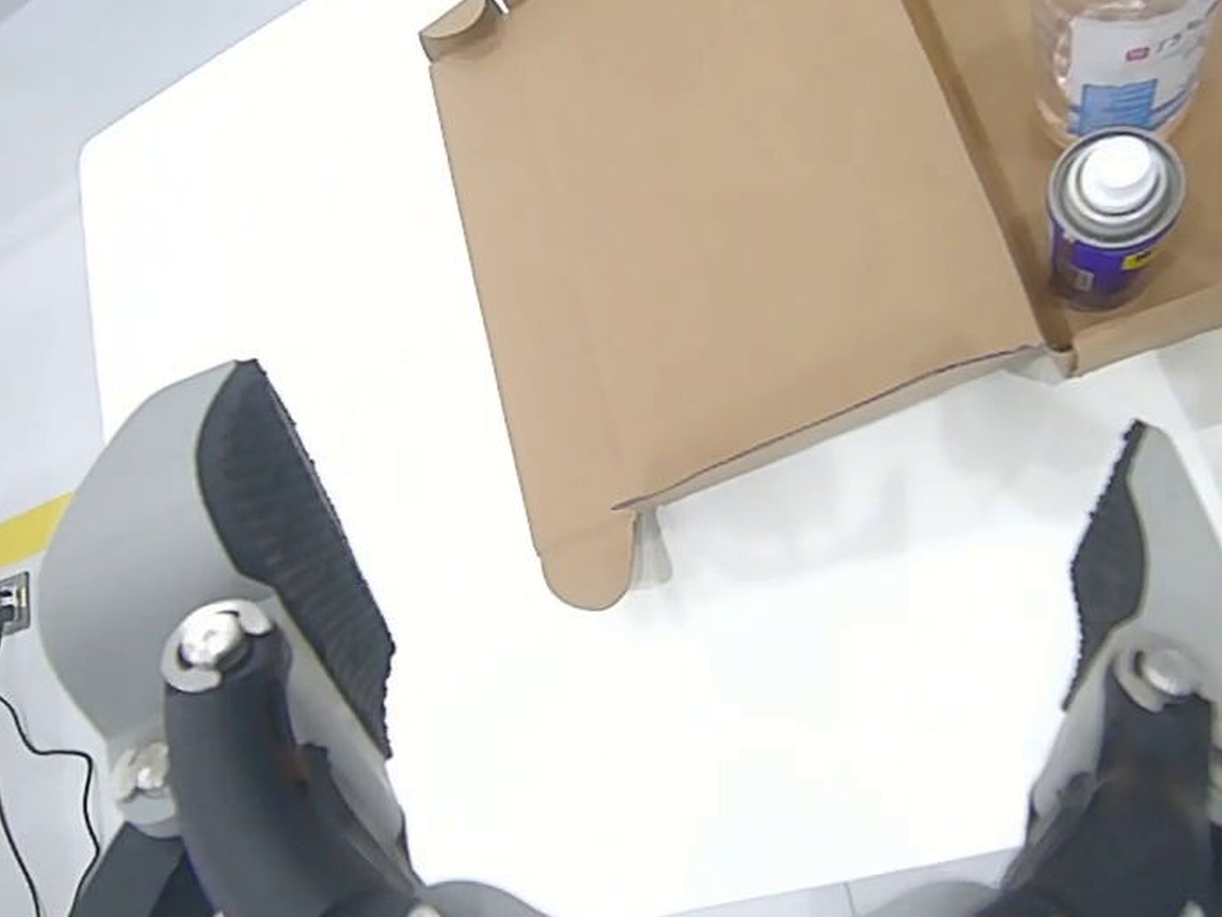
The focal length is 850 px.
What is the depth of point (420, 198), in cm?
50.9
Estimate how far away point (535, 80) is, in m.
0.48
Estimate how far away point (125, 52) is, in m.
1.88
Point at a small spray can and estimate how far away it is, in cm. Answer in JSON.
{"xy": [1116, 192], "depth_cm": 27.8}
